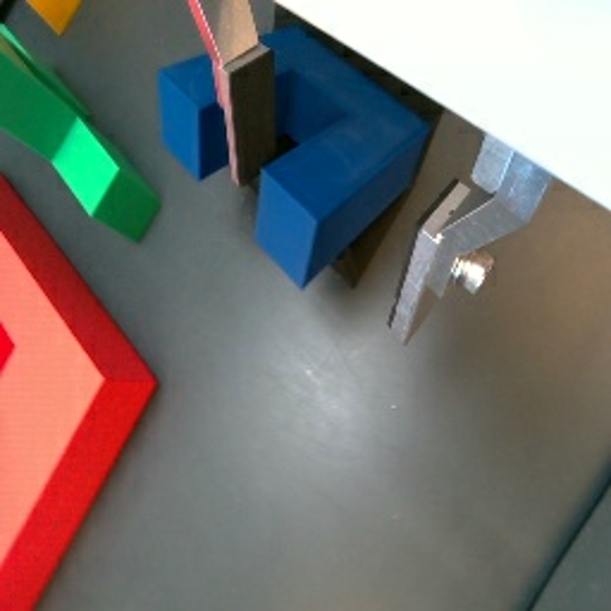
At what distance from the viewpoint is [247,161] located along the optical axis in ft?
0.537

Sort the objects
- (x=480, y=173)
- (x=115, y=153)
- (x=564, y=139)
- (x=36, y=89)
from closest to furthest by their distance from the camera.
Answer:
(x=564, y=139) < (x=480, y=173) < (x=36, y=89) < (x=115, y=153)

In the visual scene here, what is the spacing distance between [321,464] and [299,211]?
125 millimetres

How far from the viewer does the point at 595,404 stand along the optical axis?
0.628ft

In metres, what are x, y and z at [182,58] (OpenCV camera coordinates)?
(-0.091, -0.148, 0.293)

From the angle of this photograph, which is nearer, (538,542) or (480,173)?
(480,173)

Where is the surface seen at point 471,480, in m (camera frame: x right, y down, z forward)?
(0.094, 0.071, 0.202)

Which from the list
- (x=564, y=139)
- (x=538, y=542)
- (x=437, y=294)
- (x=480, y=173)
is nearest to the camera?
(x=564, y=139)

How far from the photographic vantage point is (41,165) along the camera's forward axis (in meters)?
0.318

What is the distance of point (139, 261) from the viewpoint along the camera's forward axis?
278mm

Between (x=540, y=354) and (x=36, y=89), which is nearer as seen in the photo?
(x=540, y=354)

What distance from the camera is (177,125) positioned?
18.1cm

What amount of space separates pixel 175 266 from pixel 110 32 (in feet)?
0.582

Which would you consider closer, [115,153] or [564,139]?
[564,139]

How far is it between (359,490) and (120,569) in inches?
6.59

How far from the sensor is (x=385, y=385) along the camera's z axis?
0.221 m

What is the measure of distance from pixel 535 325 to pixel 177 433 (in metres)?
0.224

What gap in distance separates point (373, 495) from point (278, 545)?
62mm

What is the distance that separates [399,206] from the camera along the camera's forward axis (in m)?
0.228

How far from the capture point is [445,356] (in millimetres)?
214

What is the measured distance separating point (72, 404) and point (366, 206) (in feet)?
0.600

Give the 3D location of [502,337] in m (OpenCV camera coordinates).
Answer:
(0.114, 0.012, 0.207)

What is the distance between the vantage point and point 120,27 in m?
0.315
